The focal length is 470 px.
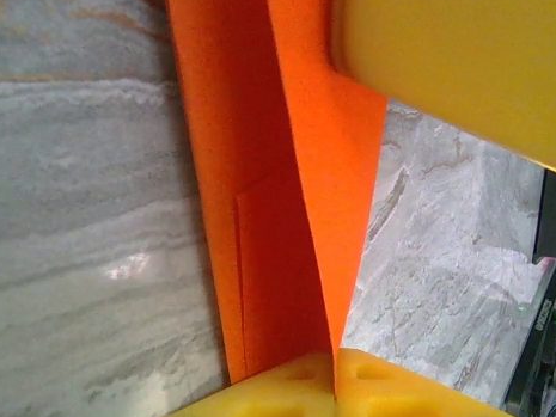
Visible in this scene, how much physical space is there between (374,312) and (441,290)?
0.175ft

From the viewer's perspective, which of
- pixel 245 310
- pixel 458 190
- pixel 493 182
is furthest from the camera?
pixel 493 182

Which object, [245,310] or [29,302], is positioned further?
[245,310]

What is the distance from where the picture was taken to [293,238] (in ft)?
0.256

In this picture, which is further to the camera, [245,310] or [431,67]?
[245,310]

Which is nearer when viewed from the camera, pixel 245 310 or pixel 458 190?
pixel 245 310

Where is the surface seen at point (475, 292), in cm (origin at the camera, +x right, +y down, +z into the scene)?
(8.8, 3.7, 20.2)

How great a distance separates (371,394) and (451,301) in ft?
0.382

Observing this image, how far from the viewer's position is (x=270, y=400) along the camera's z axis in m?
0.072

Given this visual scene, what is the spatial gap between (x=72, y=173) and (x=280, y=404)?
4.4 cm

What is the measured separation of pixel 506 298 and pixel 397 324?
15.6cm

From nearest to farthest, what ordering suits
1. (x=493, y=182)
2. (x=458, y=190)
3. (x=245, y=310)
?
1. (x=245, y=310)
2. (x=458, y=190)
3. (x=493, y=182)

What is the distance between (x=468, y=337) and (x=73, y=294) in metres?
0.188

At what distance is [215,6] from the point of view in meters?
0.061

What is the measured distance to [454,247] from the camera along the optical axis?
0.556 feet

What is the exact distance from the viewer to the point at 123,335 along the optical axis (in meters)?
0.064

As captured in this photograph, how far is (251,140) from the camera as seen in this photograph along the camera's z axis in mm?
69

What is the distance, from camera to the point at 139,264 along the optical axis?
0.210ft

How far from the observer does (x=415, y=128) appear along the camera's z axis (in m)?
0.127

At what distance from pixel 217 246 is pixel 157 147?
1.7 cm

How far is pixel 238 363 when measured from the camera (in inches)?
3.13

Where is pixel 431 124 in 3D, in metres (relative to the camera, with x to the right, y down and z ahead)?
(0.045, -0.025, 0.135)

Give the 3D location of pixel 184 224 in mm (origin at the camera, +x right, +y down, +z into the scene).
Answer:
(-13, 2, 69)
